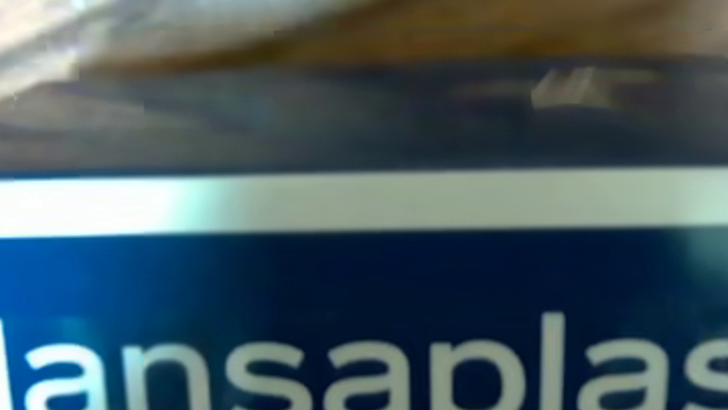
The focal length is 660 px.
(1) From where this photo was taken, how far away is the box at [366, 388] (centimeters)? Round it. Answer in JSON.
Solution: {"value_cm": 4}
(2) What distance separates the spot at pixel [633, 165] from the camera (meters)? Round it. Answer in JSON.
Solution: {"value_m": 0.04}
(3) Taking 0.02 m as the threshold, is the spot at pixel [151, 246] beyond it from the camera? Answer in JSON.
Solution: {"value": true}
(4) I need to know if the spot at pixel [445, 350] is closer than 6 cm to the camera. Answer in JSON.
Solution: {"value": true}
